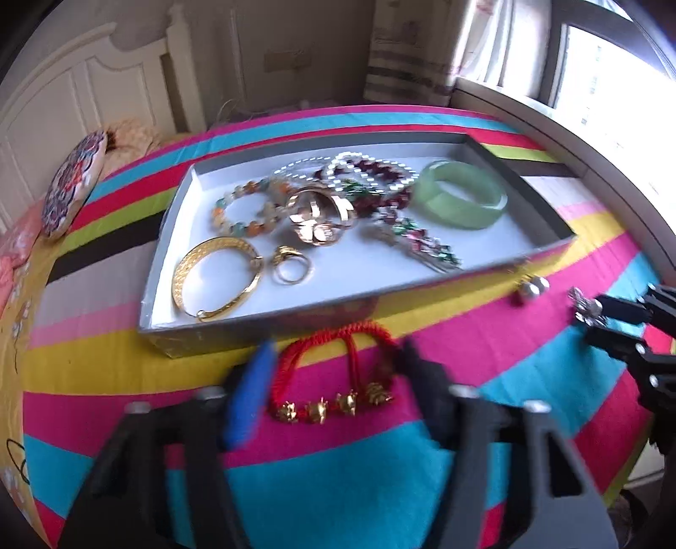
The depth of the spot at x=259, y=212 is 18.9cm.
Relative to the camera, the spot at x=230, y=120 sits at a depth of 77.7cm.
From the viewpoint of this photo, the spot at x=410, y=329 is 13.4cm away.
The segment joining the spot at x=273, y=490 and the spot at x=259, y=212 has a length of 18.1cm.
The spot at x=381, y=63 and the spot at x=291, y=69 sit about 37.1cm from each other.
